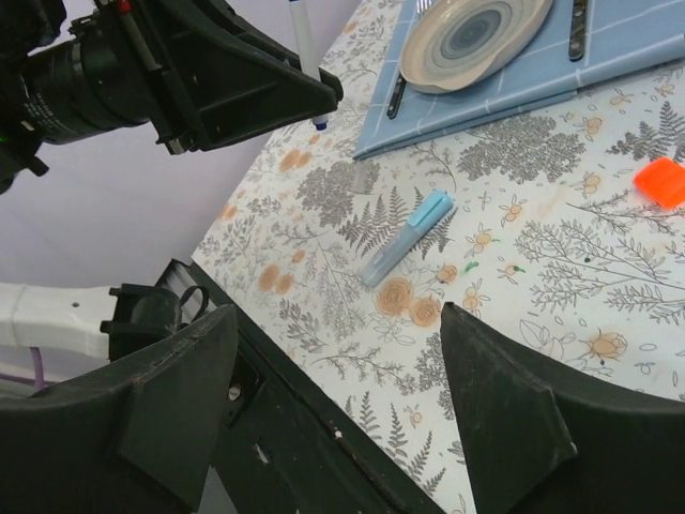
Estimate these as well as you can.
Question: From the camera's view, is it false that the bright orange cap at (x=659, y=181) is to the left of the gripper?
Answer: Yes

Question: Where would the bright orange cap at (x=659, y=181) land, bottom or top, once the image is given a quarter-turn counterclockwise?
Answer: Top

